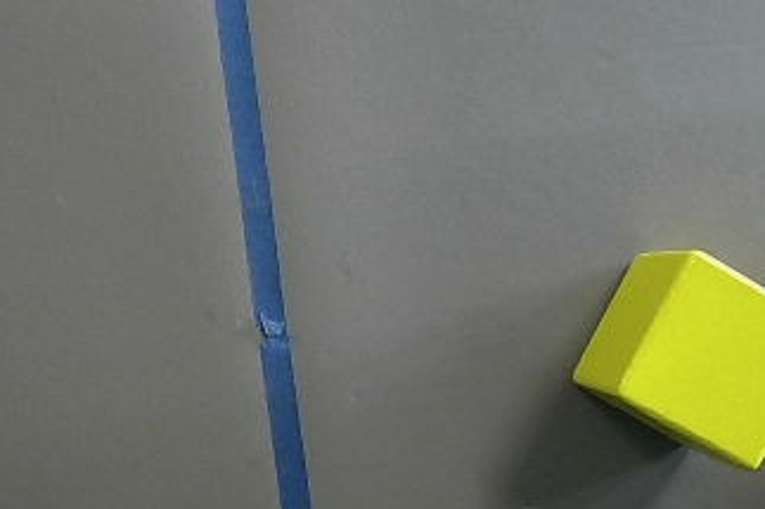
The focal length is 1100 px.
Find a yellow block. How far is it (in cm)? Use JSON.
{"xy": [695, 351], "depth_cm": 31.8}
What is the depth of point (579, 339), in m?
0.366
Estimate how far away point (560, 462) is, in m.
0.367
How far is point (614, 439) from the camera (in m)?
0.368
